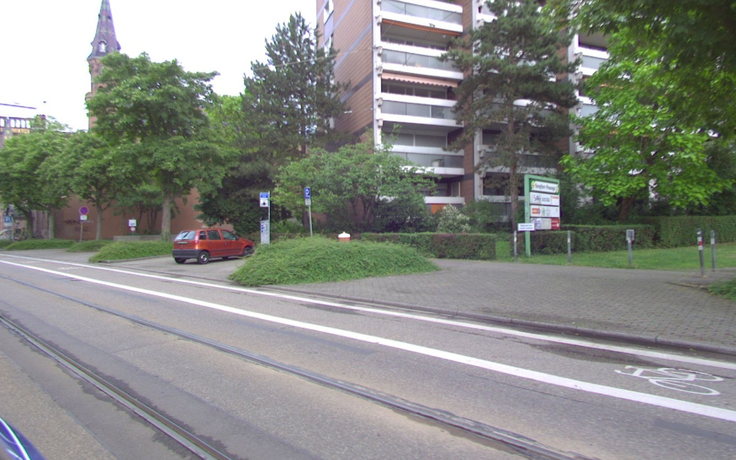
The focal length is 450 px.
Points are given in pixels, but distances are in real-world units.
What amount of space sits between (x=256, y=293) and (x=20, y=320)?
4410mm

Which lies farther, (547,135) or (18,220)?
(18,220)

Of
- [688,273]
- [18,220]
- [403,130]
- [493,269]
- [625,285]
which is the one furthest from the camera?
[18,220]

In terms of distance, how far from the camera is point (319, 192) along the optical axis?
20.0 meters

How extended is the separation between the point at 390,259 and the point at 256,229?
16.2m

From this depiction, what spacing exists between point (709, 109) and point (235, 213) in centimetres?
2320

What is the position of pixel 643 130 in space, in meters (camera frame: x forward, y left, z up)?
(15.74, -9.76, 3.43)

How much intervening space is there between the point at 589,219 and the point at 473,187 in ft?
23.1

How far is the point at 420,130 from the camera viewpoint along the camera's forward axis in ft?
88.0

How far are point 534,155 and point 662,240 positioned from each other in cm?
697

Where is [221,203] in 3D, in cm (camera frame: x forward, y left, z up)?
(2727, 879, 156)

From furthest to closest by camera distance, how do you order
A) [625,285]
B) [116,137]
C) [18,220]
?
1. [18,220]
2. [116,137]
3. [625,285]

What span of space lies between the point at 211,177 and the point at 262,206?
12.4ft

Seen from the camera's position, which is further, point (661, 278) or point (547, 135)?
point (547, 135)

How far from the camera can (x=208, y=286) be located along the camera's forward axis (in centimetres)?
1212

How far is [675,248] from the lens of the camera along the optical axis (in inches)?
739

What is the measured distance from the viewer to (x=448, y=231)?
20433 mm

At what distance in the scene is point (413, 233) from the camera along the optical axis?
22.4 m

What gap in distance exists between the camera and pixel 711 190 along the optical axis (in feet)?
57.6

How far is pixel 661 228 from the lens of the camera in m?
18.4

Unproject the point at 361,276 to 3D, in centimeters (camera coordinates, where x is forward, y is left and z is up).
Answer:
(1273, 19, -127)

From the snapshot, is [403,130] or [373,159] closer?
[373,159]

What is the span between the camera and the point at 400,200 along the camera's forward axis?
2281 centimetres
